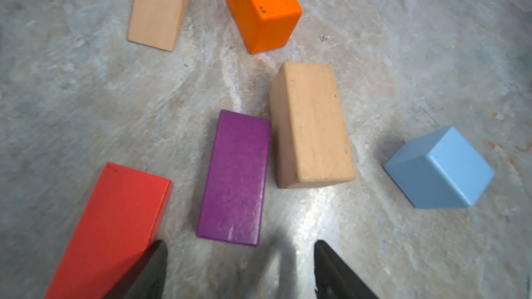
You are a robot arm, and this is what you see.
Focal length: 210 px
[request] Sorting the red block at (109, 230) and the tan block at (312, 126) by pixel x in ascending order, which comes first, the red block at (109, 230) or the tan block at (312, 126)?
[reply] The red block
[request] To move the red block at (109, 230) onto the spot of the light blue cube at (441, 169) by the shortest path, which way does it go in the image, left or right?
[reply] Right
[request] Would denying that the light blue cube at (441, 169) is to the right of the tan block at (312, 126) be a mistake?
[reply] Yes
